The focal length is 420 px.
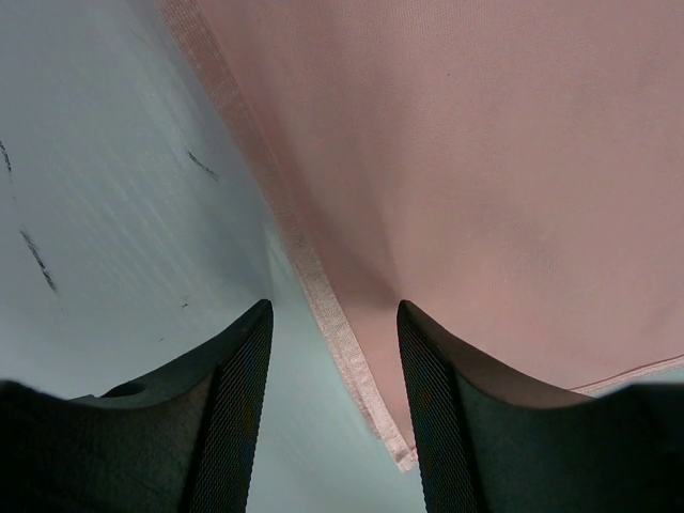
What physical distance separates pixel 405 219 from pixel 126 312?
0.10m

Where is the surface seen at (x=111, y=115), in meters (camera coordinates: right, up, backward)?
(-0.062, 0.038, -0.111)

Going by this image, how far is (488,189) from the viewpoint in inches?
5.37

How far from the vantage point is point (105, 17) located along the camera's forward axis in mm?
98

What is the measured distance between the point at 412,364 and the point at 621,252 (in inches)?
3.85

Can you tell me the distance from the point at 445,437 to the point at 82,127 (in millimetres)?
119

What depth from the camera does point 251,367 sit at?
111 millimetres

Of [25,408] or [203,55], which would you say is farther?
[203,55]

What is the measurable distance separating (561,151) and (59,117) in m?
0.14

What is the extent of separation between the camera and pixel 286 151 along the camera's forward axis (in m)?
0.12

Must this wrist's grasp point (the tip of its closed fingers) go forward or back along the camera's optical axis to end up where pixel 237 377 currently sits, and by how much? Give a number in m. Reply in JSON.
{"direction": "back", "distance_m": 0.054}

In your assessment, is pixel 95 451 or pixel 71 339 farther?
pixel 71 339

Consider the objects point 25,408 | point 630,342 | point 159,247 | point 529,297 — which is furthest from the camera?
point 630,342

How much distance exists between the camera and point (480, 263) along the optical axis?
154mm

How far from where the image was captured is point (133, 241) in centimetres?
13.4

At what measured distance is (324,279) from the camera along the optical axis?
15.1cm

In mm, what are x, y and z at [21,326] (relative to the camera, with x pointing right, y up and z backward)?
(-116, -24, -150)

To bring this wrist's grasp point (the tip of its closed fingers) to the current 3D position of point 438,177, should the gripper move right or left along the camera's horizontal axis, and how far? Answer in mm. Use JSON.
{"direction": "right", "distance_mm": 33}

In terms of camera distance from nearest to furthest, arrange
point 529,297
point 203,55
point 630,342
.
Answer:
point 203,55 → point 529,297 → point 630,342

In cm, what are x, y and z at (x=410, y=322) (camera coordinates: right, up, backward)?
(2.1, -1.9, -12.7)

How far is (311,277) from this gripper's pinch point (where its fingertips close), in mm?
14

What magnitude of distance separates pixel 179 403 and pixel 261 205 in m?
0.08

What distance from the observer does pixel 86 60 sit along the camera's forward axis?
102mm

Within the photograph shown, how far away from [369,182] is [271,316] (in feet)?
0.18

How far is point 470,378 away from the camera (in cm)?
8.0

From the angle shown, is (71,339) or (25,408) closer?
(25,408)

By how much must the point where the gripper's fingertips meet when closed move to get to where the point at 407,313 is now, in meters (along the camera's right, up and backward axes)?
(0.024, 0.001, 0.016)
